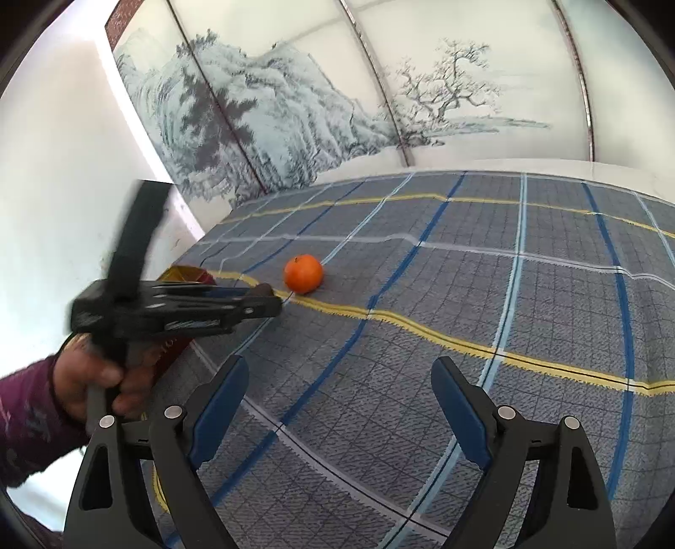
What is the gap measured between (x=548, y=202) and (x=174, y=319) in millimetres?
394

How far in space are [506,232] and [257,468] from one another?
298 mm

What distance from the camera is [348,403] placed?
0.506 feet

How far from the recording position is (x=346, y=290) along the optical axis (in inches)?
9.69

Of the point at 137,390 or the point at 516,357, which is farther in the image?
the point at 137,390

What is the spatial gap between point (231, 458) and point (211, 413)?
11.4 cm

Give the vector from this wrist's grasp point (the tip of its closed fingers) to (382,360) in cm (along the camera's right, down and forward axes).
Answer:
(2.9, 1.4, 4.2)

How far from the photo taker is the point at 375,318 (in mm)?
203

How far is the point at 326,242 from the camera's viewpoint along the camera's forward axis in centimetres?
34.1

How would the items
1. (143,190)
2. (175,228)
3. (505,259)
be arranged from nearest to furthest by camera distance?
(143,190) → (505,259) → (175,228)

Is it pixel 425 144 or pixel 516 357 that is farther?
pixel 425 144

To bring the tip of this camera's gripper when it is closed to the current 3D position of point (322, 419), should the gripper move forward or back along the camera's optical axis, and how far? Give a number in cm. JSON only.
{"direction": "forward", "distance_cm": 2.2}

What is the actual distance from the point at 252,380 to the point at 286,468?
0.284 ft

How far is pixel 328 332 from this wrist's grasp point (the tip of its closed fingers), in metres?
0.082

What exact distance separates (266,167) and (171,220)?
65.5 cm

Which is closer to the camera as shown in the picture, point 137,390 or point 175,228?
point 137,390

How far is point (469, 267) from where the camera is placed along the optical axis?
20.6 centimetres

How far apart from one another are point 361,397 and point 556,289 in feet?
0.551

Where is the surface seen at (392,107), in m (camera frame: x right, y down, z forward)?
(0.133, -0.438, 0.516)

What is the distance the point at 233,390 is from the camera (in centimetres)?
9.0

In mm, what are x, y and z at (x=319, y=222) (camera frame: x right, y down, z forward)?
(-29, -101, 406)

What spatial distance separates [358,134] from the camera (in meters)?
0.602

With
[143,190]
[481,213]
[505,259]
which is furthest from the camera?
[481,213]

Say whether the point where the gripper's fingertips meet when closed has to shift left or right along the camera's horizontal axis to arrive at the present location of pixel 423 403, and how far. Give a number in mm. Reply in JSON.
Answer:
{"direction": "right", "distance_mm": 49}

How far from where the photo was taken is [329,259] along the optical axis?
304mm

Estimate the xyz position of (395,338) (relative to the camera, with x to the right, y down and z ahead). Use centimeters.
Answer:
(4.1, 3.7, 18.1)

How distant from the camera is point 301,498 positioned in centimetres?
11.1
